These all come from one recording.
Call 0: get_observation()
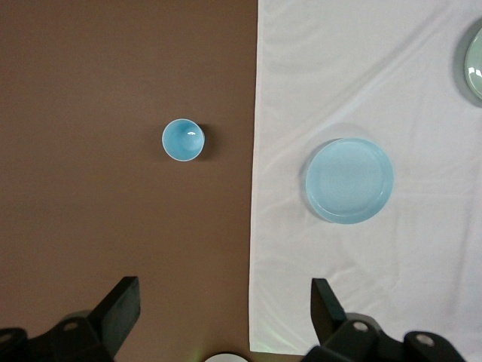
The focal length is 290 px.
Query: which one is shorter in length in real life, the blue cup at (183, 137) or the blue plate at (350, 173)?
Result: blue cup
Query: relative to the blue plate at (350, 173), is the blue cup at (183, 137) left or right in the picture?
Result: left
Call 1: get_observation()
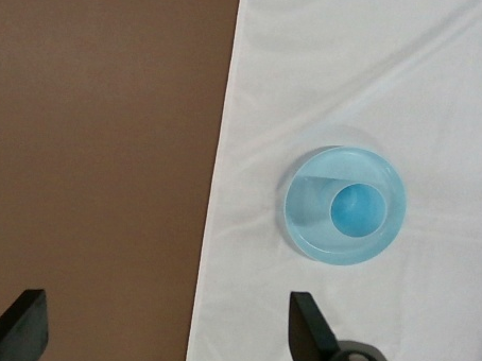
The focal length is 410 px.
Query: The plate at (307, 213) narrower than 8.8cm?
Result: no
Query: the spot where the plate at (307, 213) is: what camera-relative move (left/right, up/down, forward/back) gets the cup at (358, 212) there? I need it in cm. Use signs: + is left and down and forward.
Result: +6.8, +0.6, +2.6
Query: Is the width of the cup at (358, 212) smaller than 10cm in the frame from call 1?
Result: no
